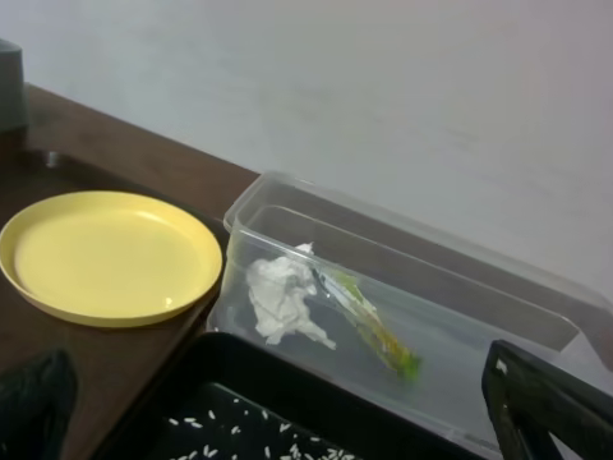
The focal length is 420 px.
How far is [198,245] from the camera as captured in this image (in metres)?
0.40

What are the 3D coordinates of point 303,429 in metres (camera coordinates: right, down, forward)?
(-0.003, 0.135, 0.281)

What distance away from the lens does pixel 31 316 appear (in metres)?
0.28

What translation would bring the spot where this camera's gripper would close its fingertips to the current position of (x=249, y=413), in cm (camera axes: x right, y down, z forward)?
(-3.0, 8.9, 18.3)

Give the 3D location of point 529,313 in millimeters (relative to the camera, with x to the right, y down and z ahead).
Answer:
(201, 76, 393)

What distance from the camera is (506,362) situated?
0.293 ft

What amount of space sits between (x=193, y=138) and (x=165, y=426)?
48.4cm

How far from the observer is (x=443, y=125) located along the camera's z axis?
55.4cm

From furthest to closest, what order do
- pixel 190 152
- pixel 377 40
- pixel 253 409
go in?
pixel 190 152, pixel 377 40, pixel 253 409

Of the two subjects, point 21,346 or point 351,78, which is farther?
point 351,78

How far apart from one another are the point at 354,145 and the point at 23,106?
0.46m

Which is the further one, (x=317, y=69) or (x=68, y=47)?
(x=68, y=47)

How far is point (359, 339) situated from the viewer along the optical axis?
305mm

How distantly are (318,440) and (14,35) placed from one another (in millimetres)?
771

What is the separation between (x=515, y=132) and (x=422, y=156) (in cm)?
11.3

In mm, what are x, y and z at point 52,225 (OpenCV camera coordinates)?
(-235, -4, 364)

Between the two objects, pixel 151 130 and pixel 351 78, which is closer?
pixel 351 78

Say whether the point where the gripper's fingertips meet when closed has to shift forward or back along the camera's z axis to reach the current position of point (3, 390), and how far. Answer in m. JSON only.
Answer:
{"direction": "back", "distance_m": 0.026}

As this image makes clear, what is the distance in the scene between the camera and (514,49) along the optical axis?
50.5 cm

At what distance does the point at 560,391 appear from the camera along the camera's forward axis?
7.5 centimetres

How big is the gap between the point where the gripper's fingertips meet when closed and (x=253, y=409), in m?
0.21

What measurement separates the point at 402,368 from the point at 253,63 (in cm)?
45.4

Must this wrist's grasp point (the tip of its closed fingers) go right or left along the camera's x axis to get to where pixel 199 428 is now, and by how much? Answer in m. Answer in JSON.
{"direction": "left", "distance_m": 0.059}

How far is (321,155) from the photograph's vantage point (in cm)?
60.7

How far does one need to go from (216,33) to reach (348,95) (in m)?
0.21

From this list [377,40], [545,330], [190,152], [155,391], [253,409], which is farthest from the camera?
[190,152]

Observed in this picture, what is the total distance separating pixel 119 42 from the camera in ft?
2.00
